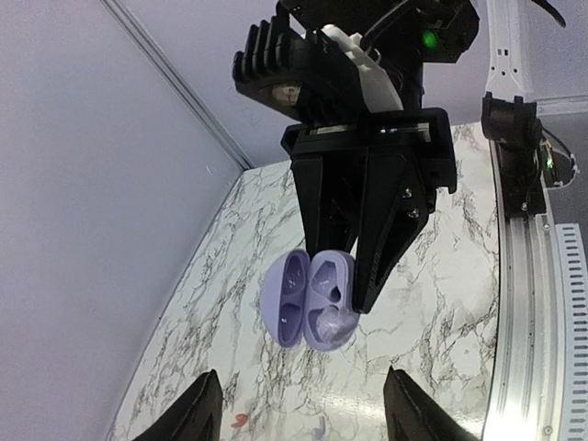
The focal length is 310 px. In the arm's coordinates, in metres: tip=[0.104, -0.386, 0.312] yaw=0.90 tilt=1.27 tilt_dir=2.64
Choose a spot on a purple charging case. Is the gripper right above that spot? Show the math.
Purple charging case: at (300, 287)
Spot straight below the gripper: (433, 435)
Gap right in the image ≈ -0.009 m
Gap up in the image ≈ 0.054 m
Image right, in the arm's axes = (cos(yaw), sin(yaw)) = (cos(0.90), sin(0.90)) = (0.622, 0.783)
Image up, in the arm's axes = (-sin(yaw), cos(yaw)) = (-0.783, 0.622)
Move = gap right × image right + gap up × image up = -0.009 × (0.622, 0.783) + 0.054 × (-0.783, 0.622) = (-0.048, 0.027) m
Goal = tip + move = (0.104, -0.386) + (-0.048, 0.027) = (0.056, -0.359) m
Distance to move = √((-0.048)² + 0.027²) = 0.055 m
Lined up (within 0.02 m)? 0.055 ≥ 0.02, so no
